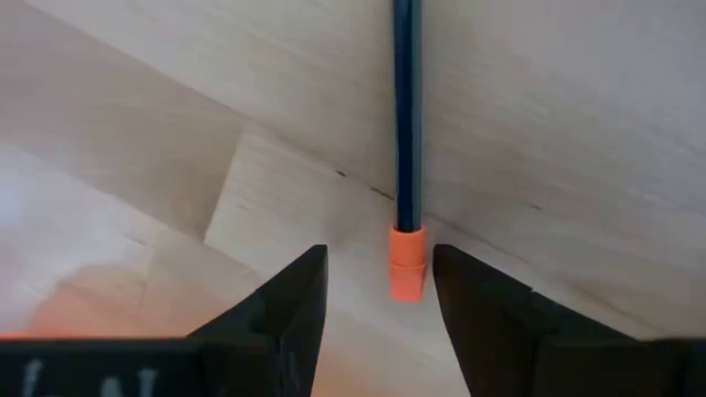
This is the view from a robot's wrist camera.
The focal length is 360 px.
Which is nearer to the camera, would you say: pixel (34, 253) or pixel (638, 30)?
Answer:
pixel (638, 30)
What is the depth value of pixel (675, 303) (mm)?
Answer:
104mm
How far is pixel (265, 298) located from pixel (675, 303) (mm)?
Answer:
115mm
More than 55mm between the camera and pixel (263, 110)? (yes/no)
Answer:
yes
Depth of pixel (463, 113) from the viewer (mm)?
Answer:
93mm
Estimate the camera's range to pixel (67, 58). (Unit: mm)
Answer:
106mm
